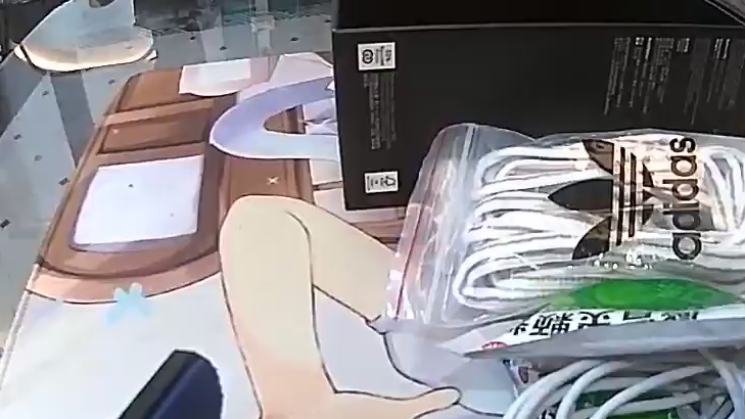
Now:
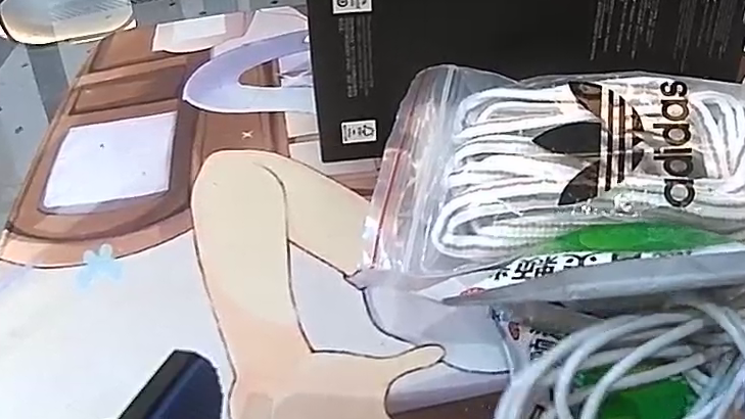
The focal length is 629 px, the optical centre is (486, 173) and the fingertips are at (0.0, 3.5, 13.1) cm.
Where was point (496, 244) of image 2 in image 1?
[513, 296]
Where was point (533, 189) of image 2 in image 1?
[549, 244]
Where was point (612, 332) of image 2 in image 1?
[615, 366]
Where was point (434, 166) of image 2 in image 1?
[455, 220]
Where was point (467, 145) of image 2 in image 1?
[486, 201]
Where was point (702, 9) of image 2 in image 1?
[712, 66]
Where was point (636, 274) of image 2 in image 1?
[646, 334]
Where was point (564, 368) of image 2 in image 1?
[565, 395]
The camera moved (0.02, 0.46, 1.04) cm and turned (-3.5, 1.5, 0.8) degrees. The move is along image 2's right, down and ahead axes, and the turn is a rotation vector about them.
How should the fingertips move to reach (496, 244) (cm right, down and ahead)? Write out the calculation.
Match in image 1: (513, 296)
Lens distortion: too large to triangulate
Depth by eye ≈ 16.2 cm
Right of the camera = (x - centre x) * depth / focal length = (496 - 486) * 16.2 / 629 = 0.3 cm
Down from the camera = (y - centre y) * depth / focal length = (244 - 173) * 16.2 / 629 = 1.8 cm
From the fingertips = (right, down, depth) - fingertips = (0.3, 1.8, 16.2) - (0.0, 3.5, 13.1) = (0.3, -1.7, 3.1) cm
Would closing now pinch that exact spot? no
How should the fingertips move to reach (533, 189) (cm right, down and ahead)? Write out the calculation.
Match in image 1: (549, 244)
Lens distortion: too large to triangulate
Depth by eye ≈ 16.9 cm
Right of the camera = (x - centre x) * depth / focal length = (533 - 486) * 16.9 / 629 = 1.3 cm
Down from the camera = (y - centre y) * depth / focal length = (189 - 173) * 16.9 / 629 = 0.4 cm
From the fingertips = (right, down, depth) - fingertips = (1.3, 0.4, 16.9) - (0.0, 3.5, 13.1) = (1.3, -3.1, 3.8) cm
Would closing now pinch that exact spot? no
